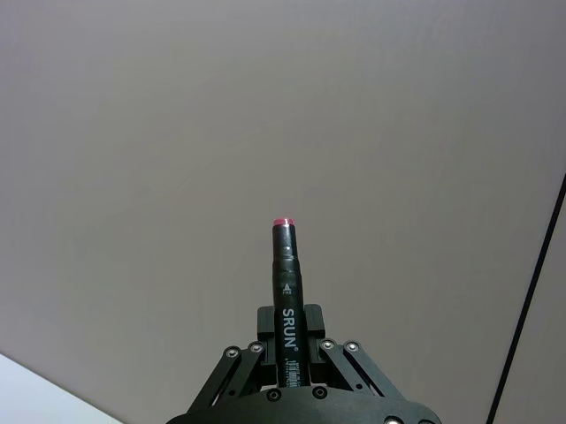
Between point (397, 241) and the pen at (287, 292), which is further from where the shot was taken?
point (397, 241)
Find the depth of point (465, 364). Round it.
26 cm
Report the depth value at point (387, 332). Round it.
28 cm
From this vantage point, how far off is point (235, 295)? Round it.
32 cm
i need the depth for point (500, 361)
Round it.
26 cm
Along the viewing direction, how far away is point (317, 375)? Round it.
14 cm
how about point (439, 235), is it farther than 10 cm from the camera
yes
